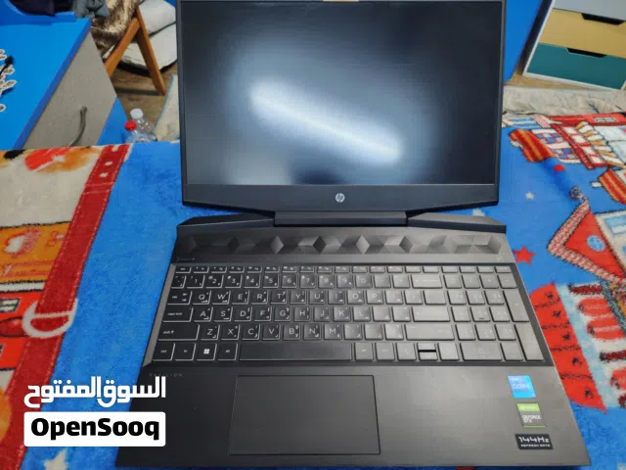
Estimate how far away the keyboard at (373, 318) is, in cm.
39.8
